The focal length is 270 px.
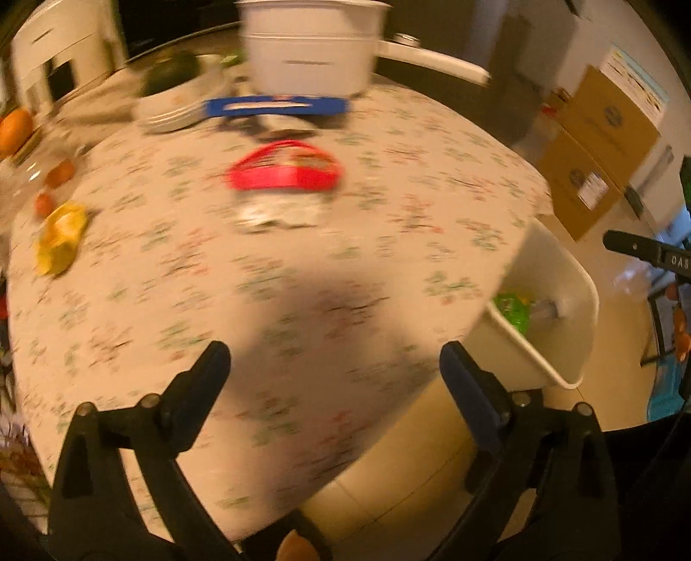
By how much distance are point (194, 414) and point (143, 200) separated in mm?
271

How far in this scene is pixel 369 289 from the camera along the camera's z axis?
206 mm

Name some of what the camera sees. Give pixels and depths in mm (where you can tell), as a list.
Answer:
- red wrapper [285,173]: 186 mm
- clear bottle [546,309]
- yellow crumpled wrapper [61,237]
- blue packet [277,106]: 261 mm

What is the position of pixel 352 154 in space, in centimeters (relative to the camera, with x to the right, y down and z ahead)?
(2.1, -13.7, 28.8)

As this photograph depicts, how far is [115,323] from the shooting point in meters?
0.171

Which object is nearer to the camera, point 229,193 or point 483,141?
point 229,193

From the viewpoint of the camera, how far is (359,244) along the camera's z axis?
226 millimetres

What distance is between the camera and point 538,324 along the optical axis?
0.377m

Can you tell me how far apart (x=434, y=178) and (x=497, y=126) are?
25.36 inches

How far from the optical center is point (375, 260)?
8.63 inches

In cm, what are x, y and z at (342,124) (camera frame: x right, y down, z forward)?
(1.1, -20.1, 32.2)

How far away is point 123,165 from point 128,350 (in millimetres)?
277

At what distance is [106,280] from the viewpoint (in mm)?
188

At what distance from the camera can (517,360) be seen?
0.263 m

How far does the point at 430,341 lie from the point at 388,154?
0.726 ft

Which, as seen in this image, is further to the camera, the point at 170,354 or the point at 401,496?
the point at 401,496

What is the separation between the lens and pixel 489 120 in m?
0.573
